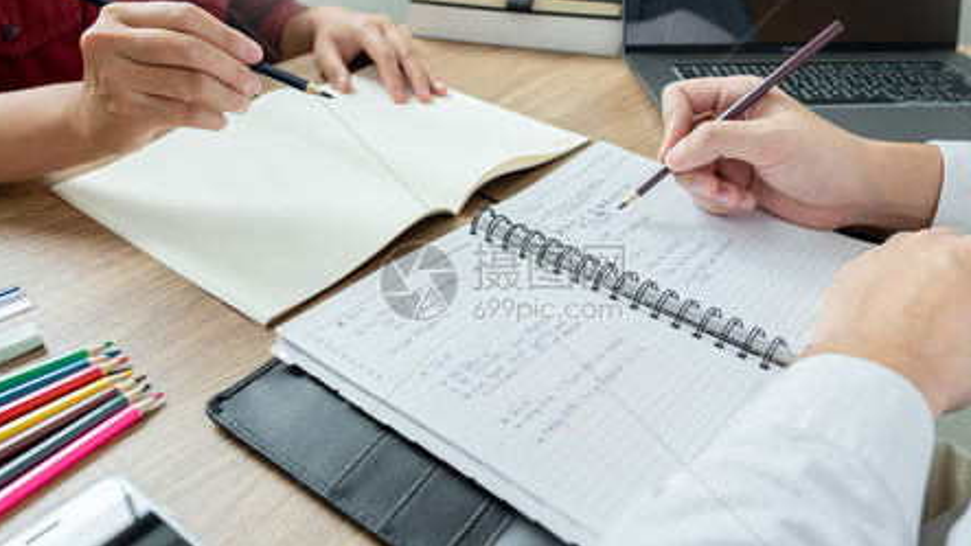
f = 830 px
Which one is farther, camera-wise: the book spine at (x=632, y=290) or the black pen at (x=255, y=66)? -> Farther: the black pen
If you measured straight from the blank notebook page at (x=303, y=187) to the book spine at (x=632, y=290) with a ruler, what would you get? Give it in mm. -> 193 mm or so.
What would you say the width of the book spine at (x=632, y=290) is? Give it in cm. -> Looks like 1.4 cm.
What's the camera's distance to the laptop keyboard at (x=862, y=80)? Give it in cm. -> Looks like 59.4 cm.
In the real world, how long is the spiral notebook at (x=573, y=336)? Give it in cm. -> I'd guess 25.2 cm.
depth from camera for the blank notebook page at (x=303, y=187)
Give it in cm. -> The camera is 45.0 cm from the blank notebook page at (x=303, y=187).
